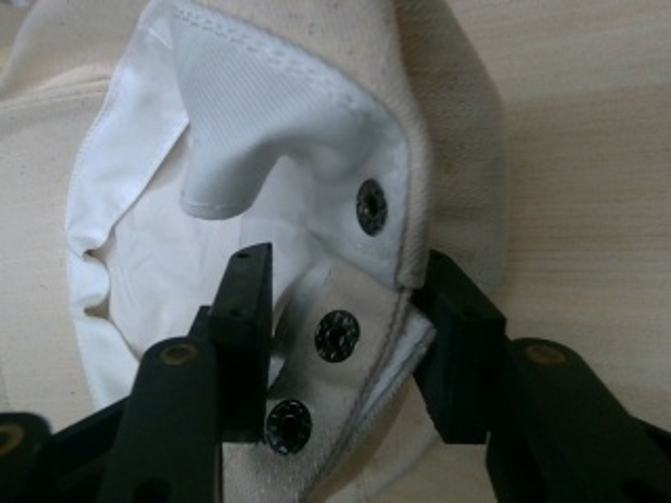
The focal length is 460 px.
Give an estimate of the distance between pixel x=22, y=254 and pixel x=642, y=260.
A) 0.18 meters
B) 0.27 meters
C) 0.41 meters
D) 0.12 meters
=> B) 0.27 meters
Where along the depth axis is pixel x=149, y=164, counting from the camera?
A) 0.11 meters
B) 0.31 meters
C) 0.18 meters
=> C) 0.18 meters
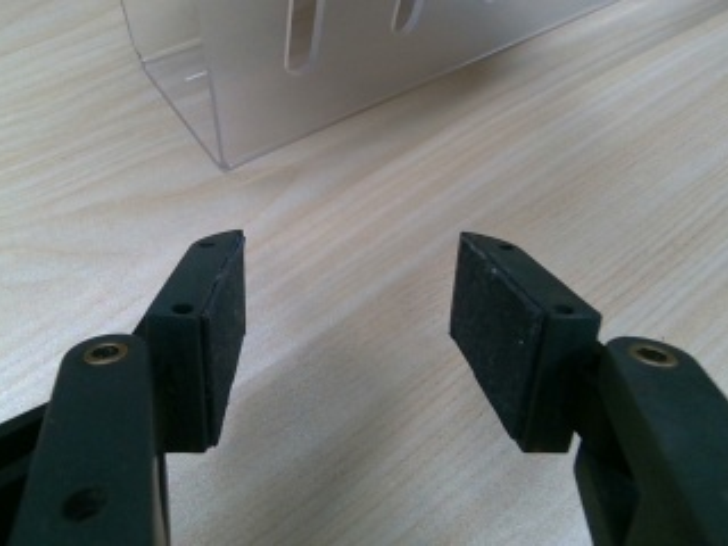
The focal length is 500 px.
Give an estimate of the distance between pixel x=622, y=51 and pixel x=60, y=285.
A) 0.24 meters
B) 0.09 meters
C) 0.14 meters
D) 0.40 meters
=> A) 0.24 meters
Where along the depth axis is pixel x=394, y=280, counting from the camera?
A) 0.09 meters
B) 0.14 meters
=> B) 0.14 meters
